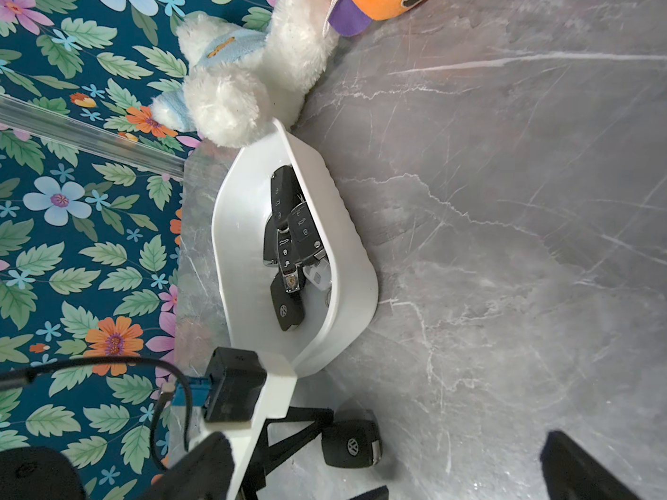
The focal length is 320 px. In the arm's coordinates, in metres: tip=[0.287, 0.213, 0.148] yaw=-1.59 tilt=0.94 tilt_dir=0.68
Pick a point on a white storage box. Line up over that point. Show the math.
White storage box: at (341, 246)
Where the gripper would land: (527, 393)
Error right in the image: about -0.114 m
Error up in the image: about 0.097 m
Image right, in the arm's axes = (cos(yaw), sin(yaw)) = (cos(-1.59), sin(-1.59)) = (-0.019, -1.000)
Image up, in the arm's axes = (-sin(yaw), cos(yaw)) = (1.000, -0.019)
Move = error right * image right + error up * image up = -0.114 * (-0.019, -1.000) + 0.097 * (1.000, -0.019) = (0.099, 0.112) m
New position = tip + move = (0.287, 0.213) + (0.099, 0.112) = (0.386, 0.325) m
Distance to move = sqrt(0.099^2 + 0.112^2) = 0.149 m
Already lined up (within 0.02 m)? 0.149 >= 0.02, so no
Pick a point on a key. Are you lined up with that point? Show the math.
Key: at (350, 446)
Where the gripper would land: (527, 393)
Error right in the image: about -0.138 m
Error up in the image: about -0.053 m
Image right, in the arm's axes = (cos(yaw), sin(yaw)) = (cos(-1.59), sin(-1.59)) = (-0.019, -1.000)
Image up, in the arm's axes = (-sin(yaw), cos(yaw)) = (1.000, -0.019)
Move = error right * image right + error up * image up = -0.138 * (-0.019, -1.000) + (-0.053) * (1.000, -0.019) = (-0.050, 0.139) m
New position = tip + move = (0.287, 0.213) + (-0.050, 0.139) = (0.237, 0.352) m
Distance to move = sqrt((-0.050)^2 + 0.139^2) = 0.148 m
Lined up (within 0.02 m)? 0.148 >= 0.02, so no
